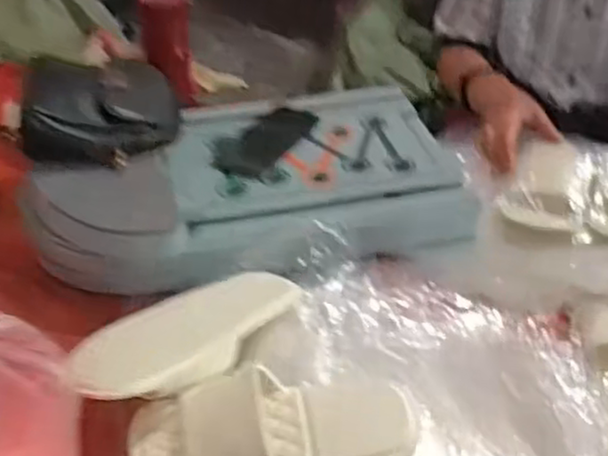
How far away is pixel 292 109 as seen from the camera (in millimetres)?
946

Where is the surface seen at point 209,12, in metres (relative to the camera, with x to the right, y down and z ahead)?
(-0.322, -0.732, 2.352)

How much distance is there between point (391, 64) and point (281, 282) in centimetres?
106.2

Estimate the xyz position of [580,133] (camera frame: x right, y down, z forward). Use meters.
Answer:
(0.407, -0.139, 1.034)

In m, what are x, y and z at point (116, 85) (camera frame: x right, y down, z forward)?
(-0.220, -0.167, 0.812)

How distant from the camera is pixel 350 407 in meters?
0.629

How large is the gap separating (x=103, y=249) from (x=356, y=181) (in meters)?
0.304

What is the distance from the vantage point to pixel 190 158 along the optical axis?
83.9 cm

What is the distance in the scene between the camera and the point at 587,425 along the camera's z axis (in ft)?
1.945

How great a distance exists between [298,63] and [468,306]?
139.2 centimetres

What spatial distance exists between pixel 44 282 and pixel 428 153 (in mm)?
483

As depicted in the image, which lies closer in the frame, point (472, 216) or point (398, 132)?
point (472, 216)

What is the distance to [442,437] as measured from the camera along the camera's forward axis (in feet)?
1.986

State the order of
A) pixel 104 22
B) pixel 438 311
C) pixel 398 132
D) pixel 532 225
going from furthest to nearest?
1. pixel 104 22
2. pixel 398 132
3. pixel 532 225
4. pixel 438 311

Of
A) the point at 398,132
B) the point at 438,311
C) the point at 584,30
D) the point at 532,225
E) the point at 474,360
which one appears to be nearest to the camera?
the point at 474,360

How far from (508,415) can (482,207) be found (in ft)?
0.921

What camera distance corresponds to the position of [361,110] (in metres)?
0.948

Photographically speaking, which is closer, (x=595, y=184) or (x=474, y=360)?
(x=474, y=360)

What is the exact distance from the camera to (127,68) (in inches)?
33.19

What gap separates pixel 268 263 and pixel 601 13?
26.41 inches

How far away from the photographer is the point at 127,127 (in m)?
0.779

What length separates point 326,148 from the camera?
0.879 metres

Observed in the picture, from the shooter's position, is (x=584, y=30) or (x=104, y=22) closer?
(x=584, y=30)
